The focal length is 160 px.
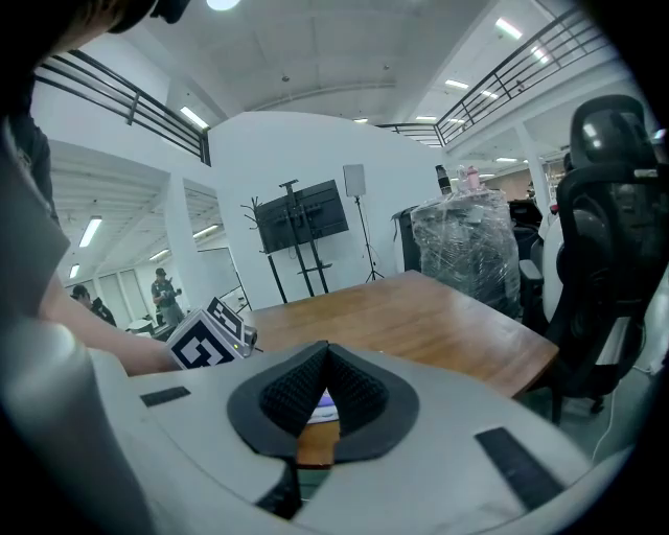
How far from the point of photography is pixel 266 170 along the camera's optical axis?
2.09 m

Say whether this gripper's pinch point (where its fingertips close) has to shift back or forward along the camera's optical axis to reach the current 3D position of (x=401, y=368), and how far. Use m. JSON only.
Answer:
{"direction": "back", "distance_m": 0.037}

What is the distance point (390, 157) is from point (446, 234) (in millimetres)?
1887

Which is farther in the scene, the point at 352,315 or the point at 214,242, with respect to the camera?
the point at 214,242

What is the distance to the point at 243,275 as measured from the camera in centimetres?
242.0

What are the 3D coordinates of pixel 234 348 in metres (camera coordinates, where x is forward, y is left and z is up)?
(0.133, 0.095, -0.081)

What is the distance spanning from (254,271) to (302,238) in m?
1.05

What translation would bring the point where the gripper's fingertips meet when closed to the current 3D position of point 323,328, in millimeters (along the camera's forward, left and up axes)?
(326, 12, -123)

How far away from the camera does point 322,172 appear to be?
208.9cm

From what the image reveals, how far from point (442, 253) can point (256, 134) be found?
3.00 meters

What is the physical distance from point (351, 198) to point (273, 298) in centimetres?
195.5

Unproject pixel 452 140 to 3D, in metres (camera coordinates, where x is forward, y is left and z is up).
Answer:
(2.795, -3.128, 3.242)

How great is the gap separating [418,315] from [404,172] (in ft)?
8.15

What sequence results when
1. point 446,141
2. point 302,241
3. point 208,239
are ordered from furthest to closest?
point 208,239 > point 446,141 > point 302,241

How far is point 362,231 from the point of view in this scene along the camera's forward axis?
7.198 feet

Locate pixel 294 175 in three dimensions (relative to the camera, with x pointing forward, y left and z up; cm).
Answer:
(209.8, 52.4, 134.4)

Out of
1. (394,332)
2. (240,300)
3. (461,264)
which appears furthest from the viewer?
(240,300)

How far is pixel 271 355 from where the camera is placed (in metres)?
0.08

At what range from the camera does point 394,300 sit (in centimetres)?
46.8

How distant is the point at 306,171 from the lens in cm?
208.8

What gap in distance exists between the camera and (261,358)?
0.254 ft

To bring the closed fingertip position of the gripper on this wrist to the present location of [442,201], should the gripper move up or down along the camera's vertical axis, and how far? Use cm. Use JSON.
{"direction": "up", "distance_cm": 46.3}

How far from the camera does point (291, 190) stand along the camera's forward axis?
1.82m

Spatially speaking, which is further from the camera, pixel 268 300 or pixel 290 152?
pixel 268 300

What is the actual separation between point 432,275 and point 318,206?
57.73 inches

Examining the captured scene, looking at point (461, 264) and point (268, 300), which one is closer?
point (461, 264)

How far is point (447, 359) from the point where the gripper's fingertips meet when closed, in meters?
0.25
